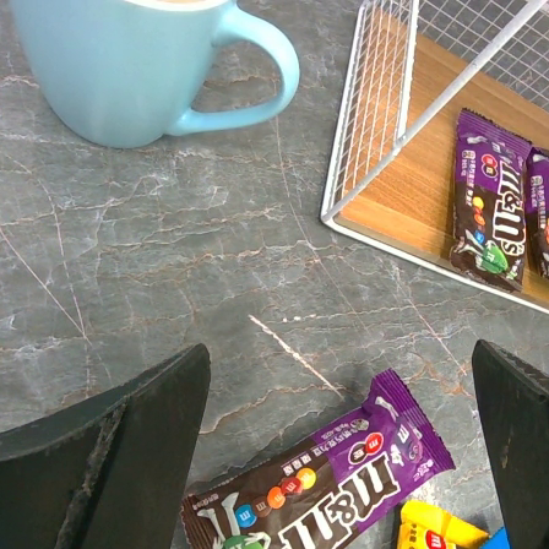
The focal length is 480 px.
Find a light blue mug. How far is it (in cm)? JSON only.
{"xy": [121, 66], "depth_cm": 18.2}
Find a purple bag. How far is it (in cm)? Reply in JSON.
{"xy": [489, 226], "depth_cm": 31.1}
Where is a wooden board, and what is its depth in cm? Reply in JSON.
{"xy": [405, 207], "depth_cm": 30.3}
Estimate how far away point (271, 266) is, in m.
0.263
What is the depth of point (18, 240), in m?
0.209
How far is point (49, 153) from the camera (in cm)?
22.7
